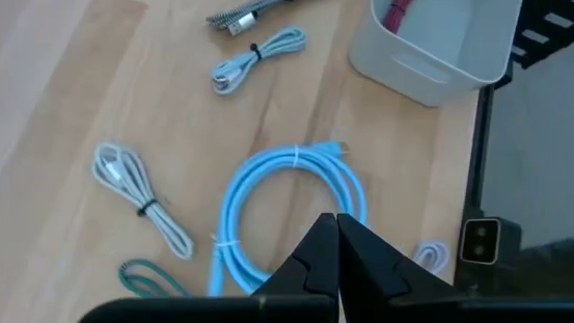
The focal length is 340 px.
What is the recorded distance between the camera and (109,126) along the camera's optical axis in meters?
0.31

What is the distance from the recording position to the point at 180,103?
0.32m

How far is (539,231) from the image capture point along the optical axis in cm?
129.1

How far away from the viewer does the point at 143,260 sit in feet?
0.93

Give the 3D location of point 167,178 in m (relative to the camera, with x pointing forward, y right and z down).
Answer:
(0.306, -0.106, 0.015)

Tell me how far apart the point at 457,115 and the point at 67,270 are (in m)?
0.41

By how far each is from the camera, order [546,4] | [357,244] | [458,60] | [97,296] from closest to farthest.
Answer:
[357,244] < [97,296] < [458,60] < [546,4]

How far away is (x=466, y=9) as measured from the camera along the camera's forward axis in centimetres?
40.5

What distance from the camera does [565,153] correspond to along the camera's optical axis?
142.3 cm

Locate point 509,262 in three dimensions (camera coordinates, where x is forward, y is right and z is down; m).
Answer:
(0.286, 0.198, 0.090)

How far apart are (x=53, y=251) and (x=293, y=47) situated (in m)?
0.28

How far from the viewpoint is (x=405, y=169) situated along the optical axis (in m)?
0.35

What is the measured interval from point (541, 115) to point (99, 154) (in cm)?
176.2

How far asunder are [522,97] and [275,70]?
1566mm

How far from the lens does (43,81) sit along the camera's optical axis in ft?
1.01

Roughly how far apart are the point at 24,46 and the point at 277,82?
9.05 inches

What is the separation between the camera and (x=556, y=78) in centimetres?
152.7

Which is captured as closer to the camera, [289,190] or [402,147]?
[289,190]

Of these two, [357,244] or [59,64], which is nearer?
[357,244]

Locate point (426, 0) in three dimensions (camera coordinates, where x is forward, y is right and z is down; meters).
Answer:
(0.403, 0.170, -0.196)

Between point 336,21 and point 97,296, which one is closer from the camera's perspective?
point 97,296

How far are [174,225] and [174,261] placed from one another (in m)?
0.04

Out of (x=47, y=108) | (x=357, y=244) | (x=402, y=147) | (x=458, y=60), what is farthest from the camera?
(x=458, y=60)
